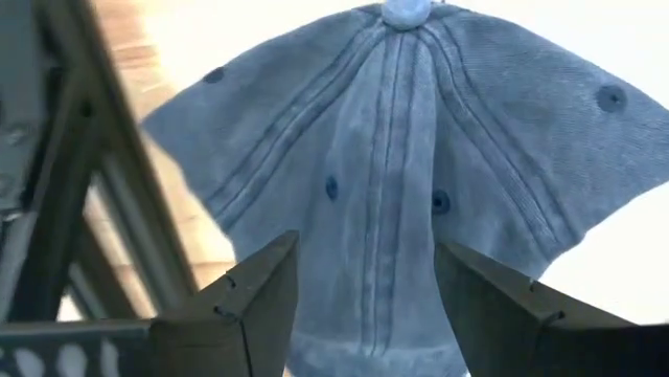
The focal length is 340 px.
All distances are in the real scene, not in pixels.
point (x=419, y=182) to point (x=282, y=160) dist:
5.7 centimetres
closer: point (x=546, y=103) or point (x=651, y=227):
Point (x=546, y=103)
more distant: point (x=121, y=19) or point (x=282, y=160):
Point (x=121, y=19)
